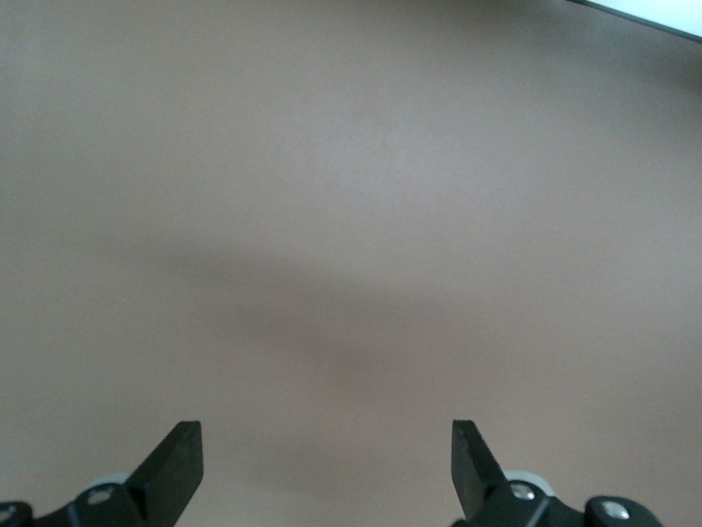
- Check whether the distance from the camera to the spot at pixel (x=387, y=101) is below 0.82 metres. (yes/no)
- yes
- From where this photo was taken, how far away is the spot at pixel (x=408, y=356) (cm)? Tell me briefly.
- Looking through the camera, the spot at pixel (x=408, y=356) is about 56.6 centimetres away.
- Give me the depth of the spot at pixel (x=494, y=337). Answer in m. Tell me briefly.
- Looking through the camera, the spot at pixel (x=494, y=337) is about 0.565 metres away.
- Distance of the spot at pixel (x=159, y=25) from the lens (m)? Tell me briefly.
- The spot at pixel (x=159, y=25) is at a depth of 0.501 metres.
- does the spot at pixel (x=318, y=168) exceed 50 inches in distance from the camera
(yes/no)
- no
